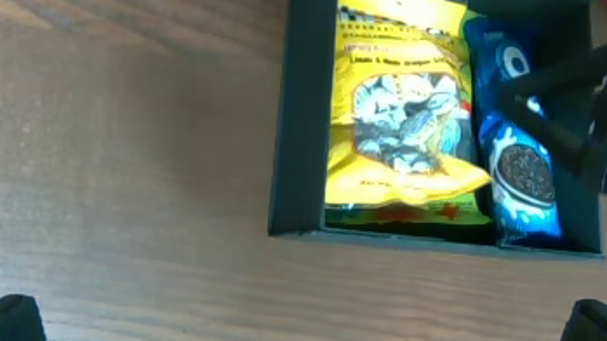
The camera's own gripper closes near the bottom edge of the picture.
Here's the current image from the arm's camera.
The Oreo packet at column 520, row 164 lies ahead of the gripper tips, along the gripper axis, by 261 millimetres.
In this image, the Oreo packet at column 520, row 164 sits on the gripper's right.
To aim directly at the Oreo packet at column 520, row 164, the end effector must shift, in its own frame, down.
